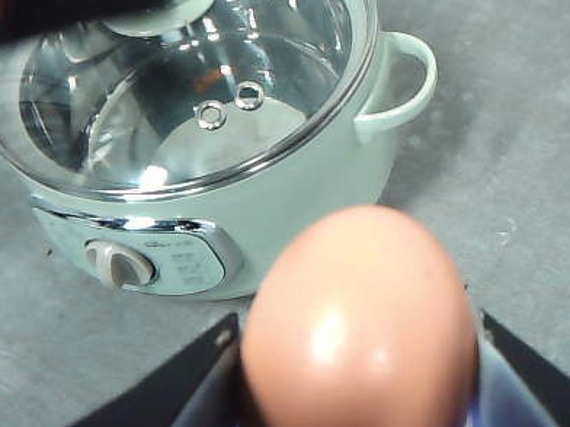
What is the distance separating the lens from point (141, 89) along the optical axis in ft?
1.66

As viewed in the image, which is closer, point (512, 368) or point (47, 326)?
point (512, 368)

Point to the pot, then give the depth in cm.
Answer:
[316,183], 36.1 cm

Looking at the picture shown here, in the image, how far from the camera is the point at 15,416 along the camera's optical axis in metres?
0.43

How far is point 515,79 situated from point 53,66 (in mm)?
339

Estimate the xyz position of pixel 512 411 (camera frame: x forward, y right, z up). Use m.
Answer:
(0.098, 0.035, -0.031)

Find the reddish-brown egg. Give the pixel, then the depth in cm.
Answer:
(361, 358), 9.9 cm

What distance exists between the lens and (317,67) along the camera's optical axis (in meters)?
0.46

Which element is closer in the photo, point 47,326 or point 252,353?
point 252,353

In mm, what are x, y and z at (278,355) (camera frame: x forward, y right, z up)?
(105, -1, -22)

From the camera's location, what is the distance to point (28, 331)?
0.46 m

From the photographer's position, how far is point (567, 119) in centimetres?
47.4

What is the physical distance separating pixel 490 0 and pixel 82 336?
425 mm

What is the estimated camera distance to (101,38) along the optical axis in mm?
475

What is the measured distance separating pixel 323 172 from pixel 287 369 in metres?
0.26

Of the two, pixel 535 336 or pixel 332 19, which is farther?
pixel 332 19

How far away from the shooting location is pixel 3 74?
1.389ft

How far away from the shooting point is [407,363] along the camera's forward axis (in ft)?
0.33

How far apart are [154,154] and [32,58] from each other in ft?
0.34
